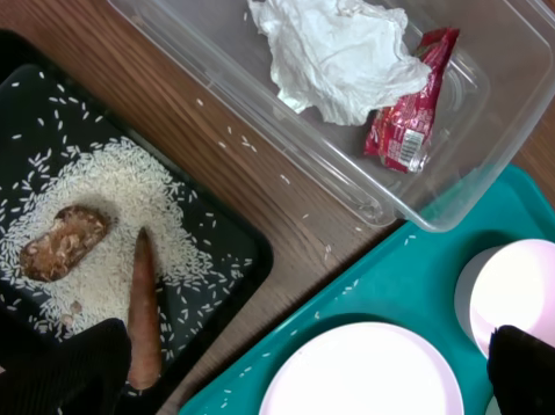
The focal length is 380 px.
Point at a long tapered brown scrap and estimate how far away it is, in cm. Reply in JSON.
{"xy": [144, 305], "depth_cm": 29.4}
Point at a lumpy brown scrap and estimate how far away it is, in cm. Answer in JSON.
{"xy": [64, 240], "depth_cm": 27.9}
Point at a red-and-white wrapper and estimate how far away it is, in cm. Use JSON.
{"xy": [410, 108], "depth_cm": 33.1}
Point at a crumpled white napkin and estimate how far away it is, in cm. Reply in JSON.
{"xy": [333, 56], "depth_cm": 30.0}
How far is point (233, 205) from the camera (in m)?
0.329
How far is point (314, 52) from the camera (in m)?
0.295
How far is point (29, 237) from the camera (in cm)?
29.5
